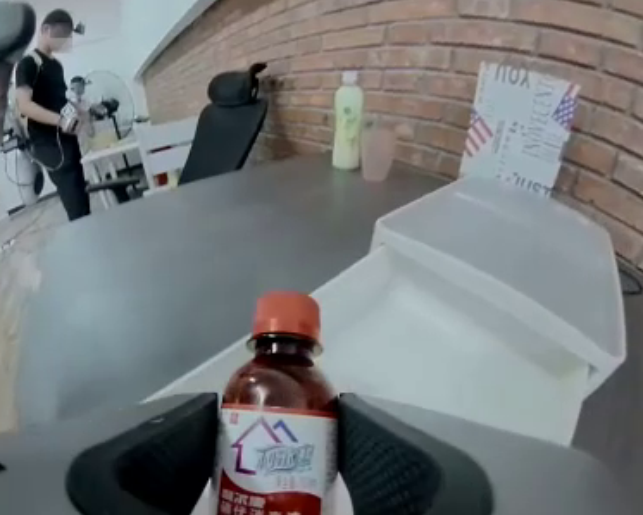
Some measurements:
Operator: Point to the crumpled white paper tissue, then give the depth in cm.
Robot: No crumpled white paper tissue in view, so I can't say.
